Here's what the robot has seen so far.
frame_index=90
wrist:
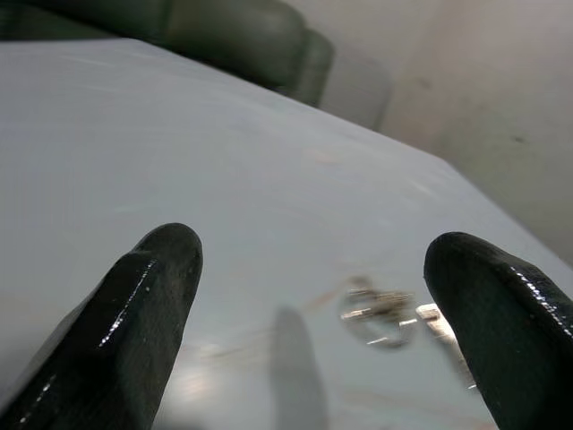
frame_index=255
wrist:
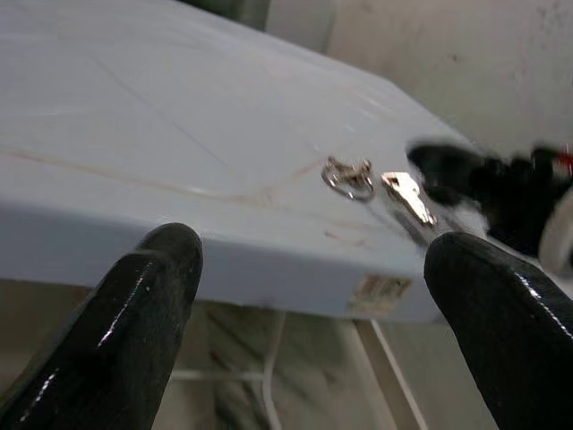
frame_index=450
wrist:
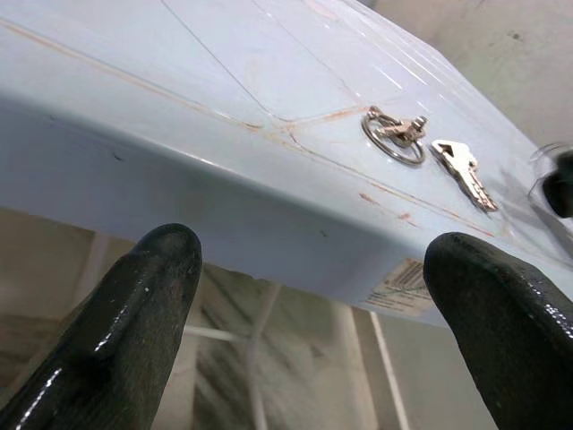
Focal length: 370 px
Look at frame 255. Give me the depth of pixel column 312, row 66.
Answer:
68.5 cm.
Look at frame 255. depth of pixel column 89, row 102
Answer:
22.4 cm.
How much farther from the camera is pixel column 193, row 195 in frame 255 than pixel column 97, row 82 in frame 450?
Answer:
7.2 cm.
